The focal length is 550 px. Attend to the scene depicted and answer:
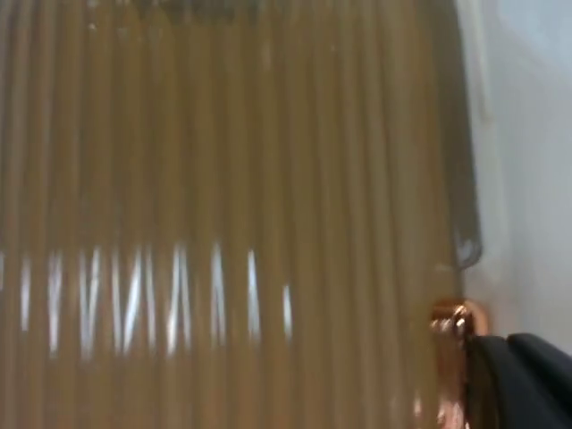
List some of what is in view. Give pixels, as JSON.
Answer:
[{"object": "copper fitting", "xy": [458, 321]}]

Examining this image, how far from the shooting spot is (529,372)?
10.0 cm

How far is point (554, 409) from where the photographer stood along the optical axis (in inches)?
3.45

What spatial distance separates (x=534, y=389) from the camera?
9.4 cm

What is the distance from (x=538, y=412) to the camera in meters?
0.09
